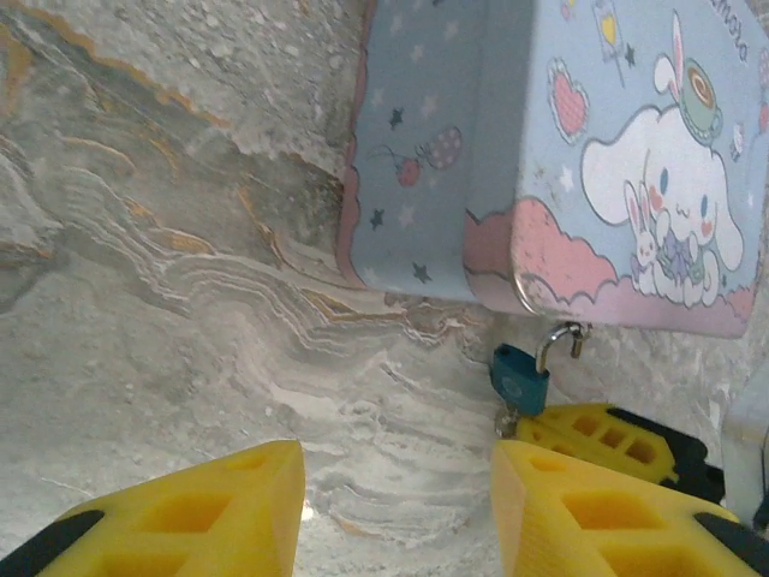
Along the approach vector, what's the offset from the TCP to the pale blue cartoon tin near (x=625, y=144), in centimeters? 6.2 cm
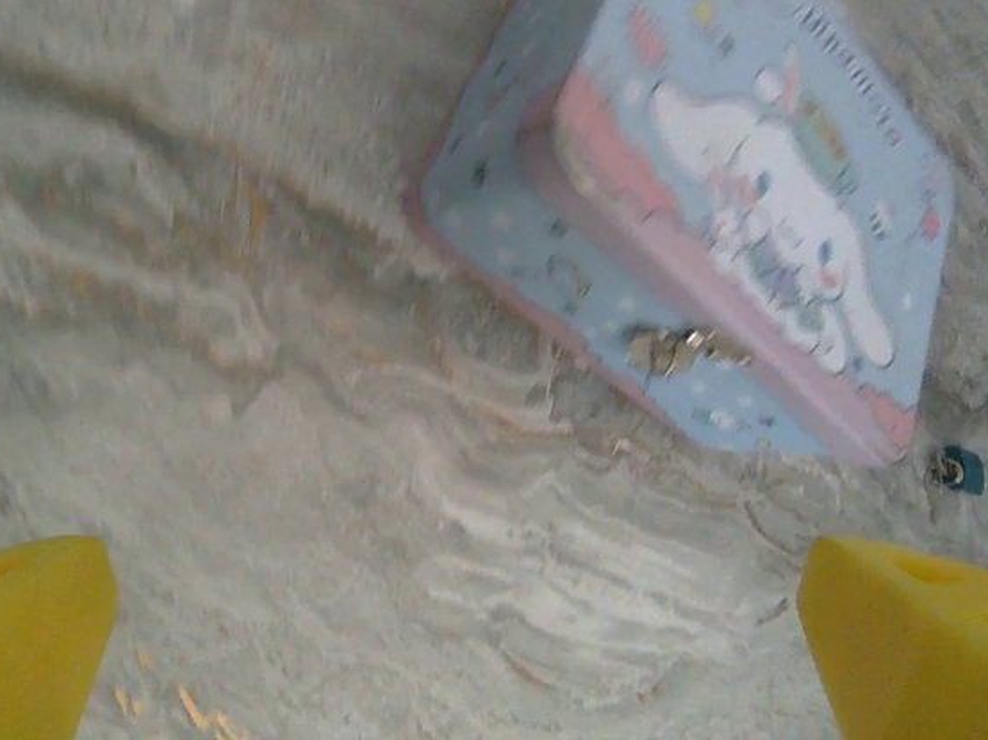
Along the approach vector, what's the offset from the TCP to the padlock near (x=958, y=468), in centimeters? 26.0 cm
